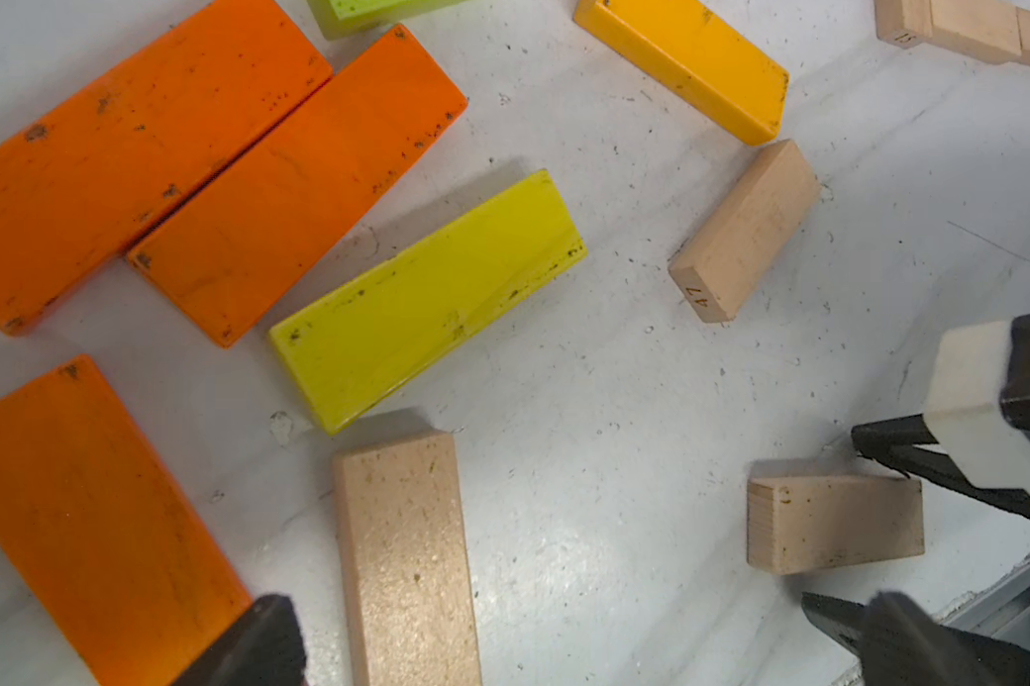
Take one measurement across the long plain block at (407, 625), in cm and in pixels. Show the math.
Real size ≈ 3.2 cm
Edge pixels: (348, 633), (475, 618)
Size in pixels = √((475 − 348)² + (633 − 618)²) = 128 px
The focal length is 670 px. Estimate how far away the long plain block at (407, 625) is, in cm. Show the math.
Distance = focal length × real size ÷ size in pixels = 670 × 3.2 ÷ 128 = 16.8 cm
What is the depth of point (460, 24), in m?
0.208
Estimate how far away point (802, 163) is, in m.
0.266
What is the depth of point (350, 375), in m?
0.165
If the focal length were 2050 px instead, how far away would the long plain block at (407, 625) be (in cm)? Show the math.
Distance = focal length × real size ÷ size in pixels = 2050 × 3.2 ÷ 128 = 51.2 cm
